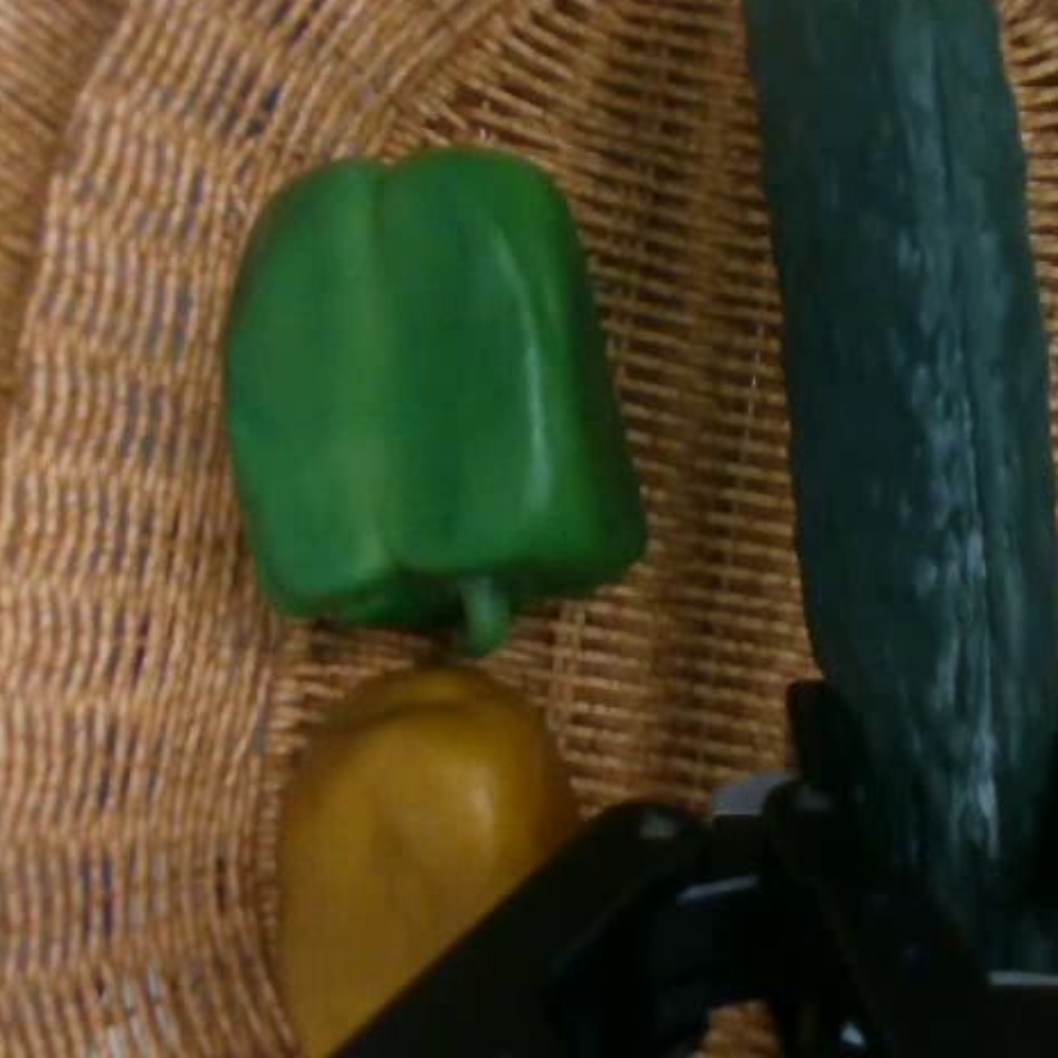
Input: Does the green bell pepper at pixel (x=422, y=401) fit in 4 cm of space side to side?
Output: no
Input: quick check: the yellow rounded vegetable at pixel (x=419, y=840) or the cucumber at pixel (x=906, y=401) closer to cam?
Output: the cucumber
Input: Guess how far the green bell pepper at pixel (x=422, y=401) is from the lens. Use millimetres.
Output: 226 mm
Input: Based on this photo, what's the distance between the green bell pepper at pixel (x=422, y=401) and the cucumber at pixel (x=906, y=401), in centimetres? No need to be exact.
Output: 10 cm
